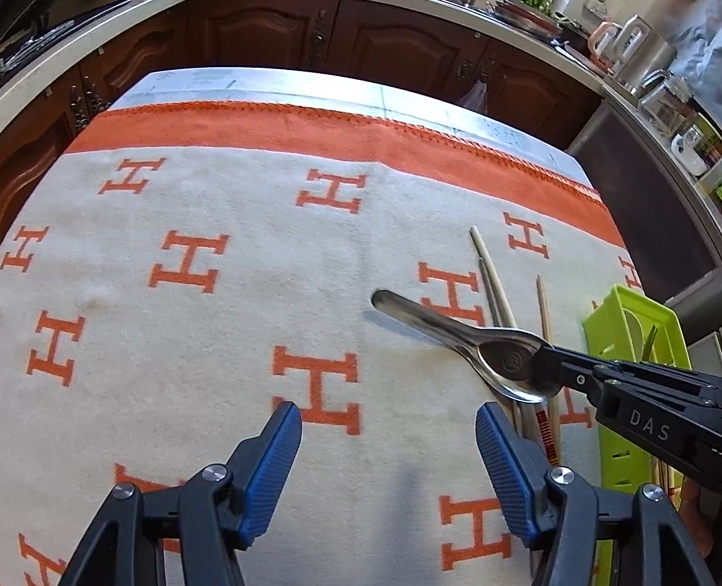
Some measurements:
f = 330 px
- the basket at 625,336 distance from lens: 0.18 m.
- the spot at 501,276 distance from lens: 0.24 m.
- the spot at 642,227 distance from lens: 0.55 m.
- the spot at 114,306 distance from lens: 0.16 m.
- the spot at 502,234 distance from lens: 0.27 m.
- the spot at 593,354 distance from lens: 0.22 m.
